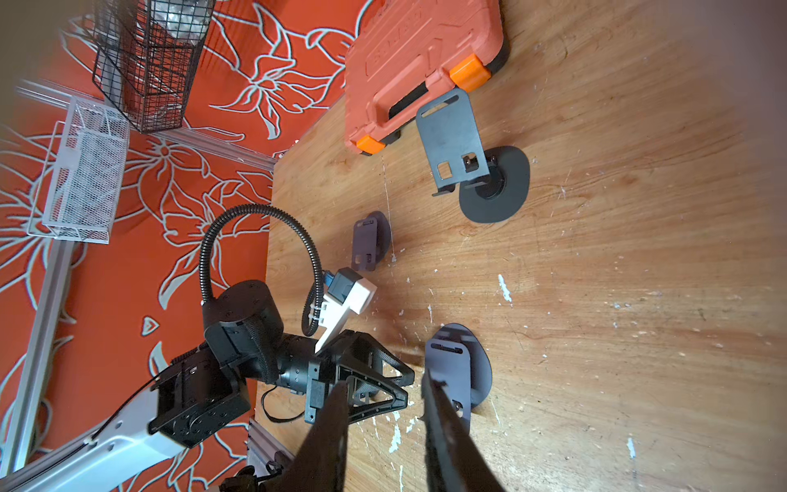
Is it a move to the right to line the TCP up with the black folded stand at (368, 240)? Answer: no
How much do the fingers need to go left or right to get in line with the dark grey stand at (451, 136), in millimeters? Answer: 60 mm to the right
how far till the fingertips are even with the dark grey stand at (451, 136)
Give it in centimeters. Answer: 21.0 cm
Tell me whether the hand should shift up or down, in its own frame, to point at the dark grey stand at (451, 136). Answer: up
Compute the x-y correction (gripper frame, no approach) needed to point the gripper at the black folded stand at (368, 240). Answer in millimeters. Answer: 31 mm to the left, then 111 mm down
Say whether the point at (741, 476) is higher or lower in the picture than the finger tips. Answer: lower
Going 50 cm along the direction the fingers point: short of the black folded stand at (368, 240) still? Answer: no
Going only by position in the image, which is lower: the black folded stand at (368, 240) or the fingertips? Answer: the fingertips
